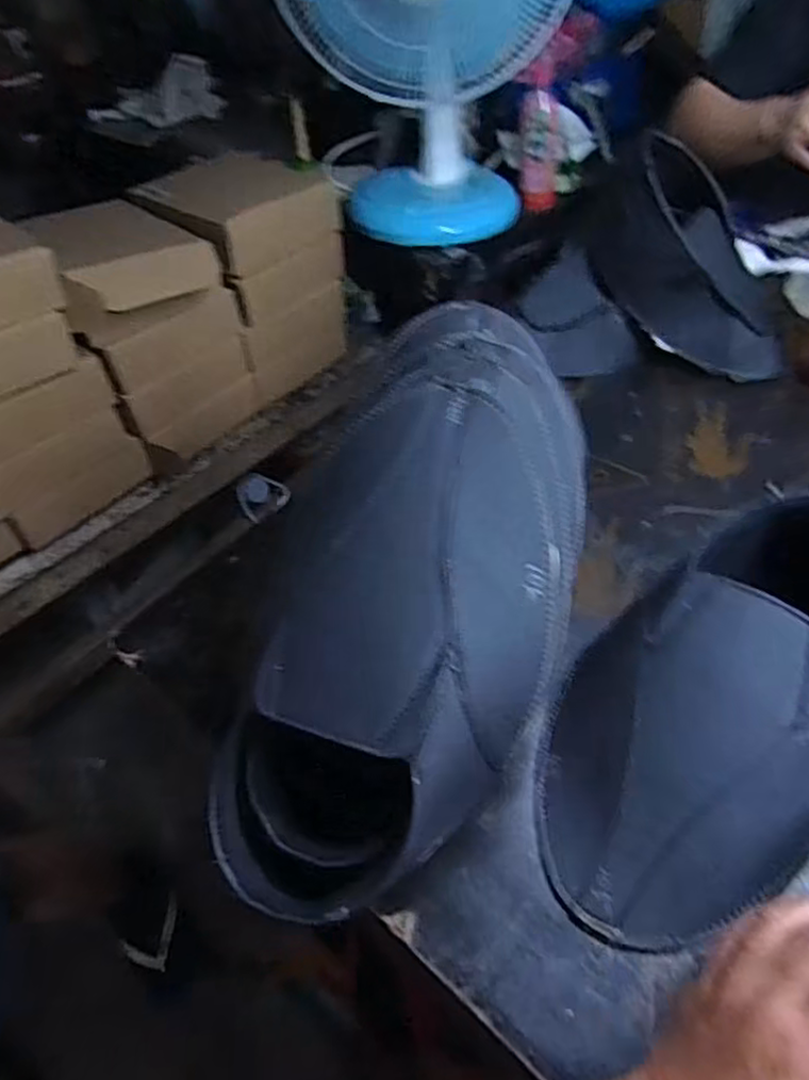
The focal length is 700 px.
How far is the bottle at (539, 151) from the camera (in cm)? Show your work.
Edge pixels: (538, 88), (538, 213)
Actual size ≈ 20.7 cm
Size in pixels = 213 - 88 = 125 px
Depth = focal length * actual size / size in pixels = 700 * 20.7 / 125 = 115.9 cm
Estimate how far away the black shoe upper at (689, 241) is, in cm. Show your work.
Edge pixels: (646, 131), (756, 383)
Actual size ≈ 27.5 cm
Size in pixels = sqrt((756 - 646)^2 + (383 - 131)^2) = 275 px
Depth = focal length * actual size / size in pixels = 700 * 27.5 / 275 = 70.0 cm
